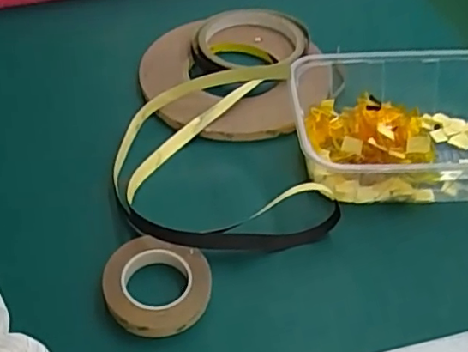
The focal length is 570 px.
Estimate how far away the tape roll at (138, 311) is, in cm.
33.4
